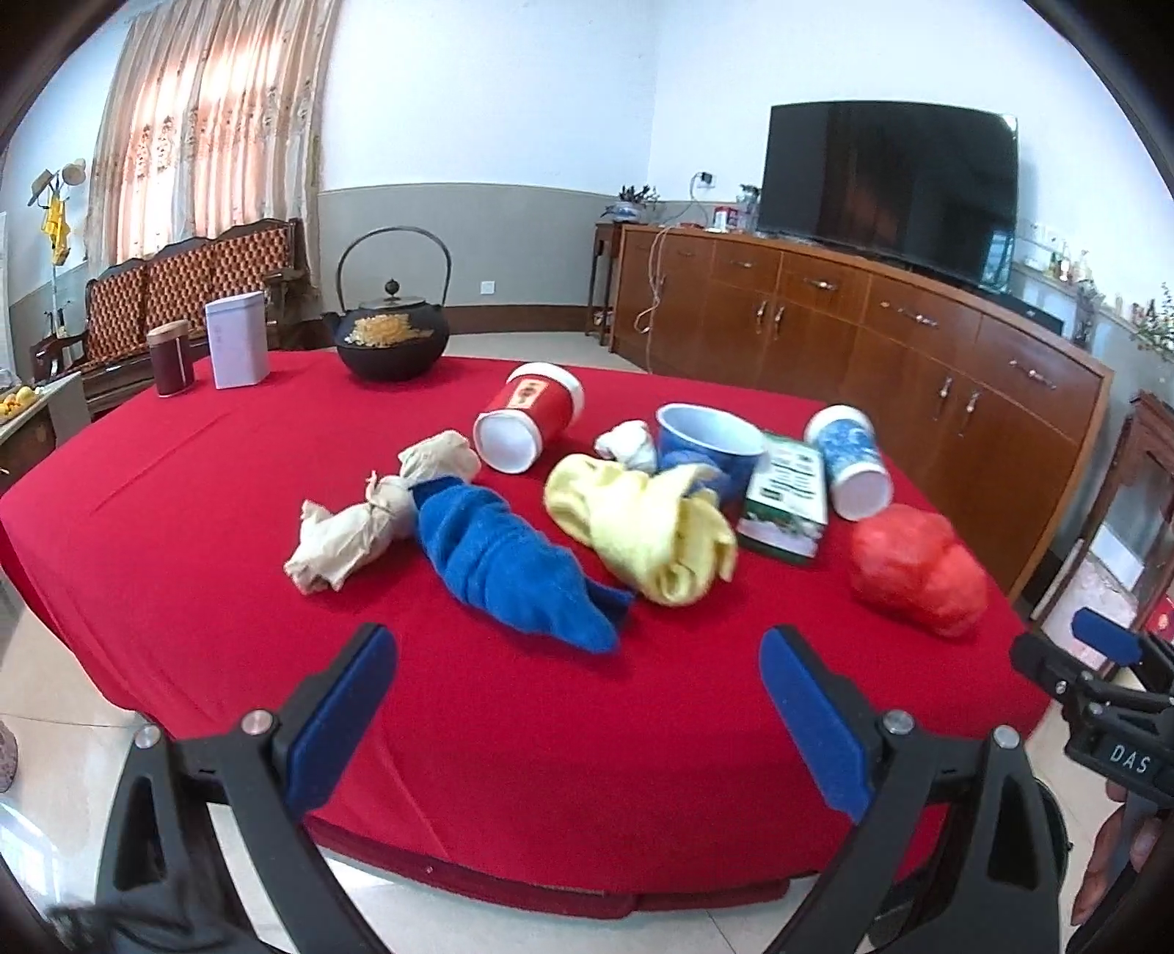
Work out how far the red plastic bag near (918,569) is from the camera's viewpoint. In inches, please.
Roughly 8.1 inches.
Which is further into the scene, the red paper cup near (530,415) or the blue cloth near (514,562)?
The red paper cup sits farther back.
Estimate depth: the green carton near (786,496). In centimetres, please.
It's about 26.8 centimetres away.
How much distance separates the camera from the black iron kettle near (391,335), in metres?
Close to 0.456 metres.
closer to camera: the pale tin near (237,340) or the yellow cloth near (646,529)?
I'd say the yellow cloth.
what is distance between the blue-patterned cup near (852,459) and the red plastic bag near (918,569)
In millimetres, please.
Estimated: 124 millimetres.
